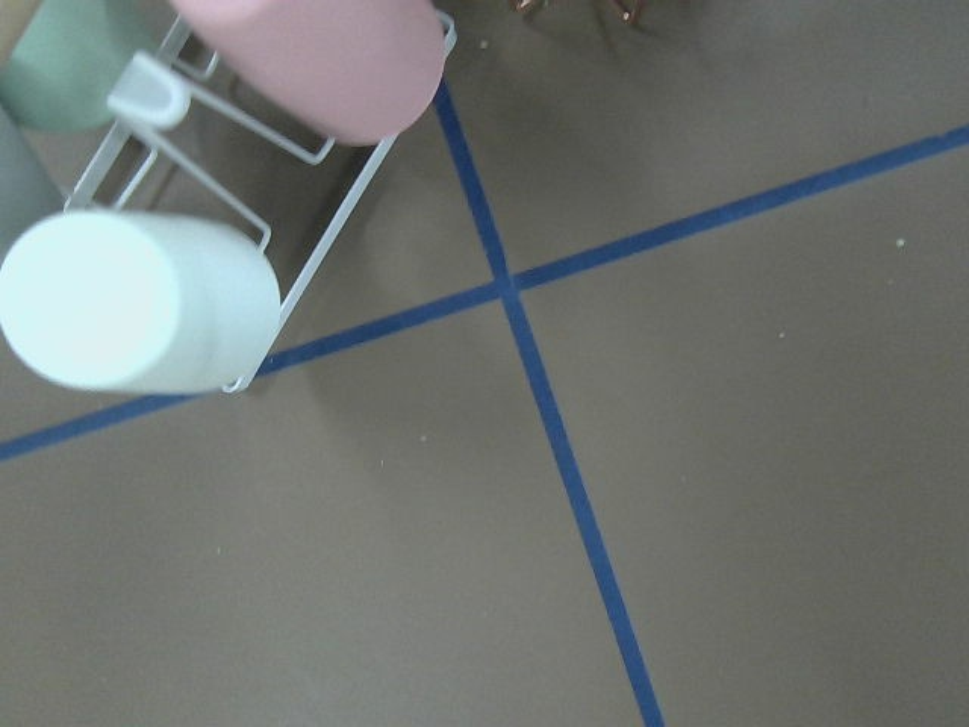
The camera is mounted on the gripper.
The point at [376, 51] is 11.0 centimeters above the work surface.
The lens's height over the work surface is 37.1 centimeters.
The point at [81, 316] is 16.1 centimeters above the work surface.
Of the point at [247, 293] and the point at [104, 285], the point at [104, 285] is higher.
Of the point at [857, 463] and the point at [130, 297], the point at [857, 463] is lower.
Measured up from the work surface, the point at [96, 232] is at 16.1 centimeters.
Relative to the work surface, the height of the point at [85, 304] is 16.1 centimeters.
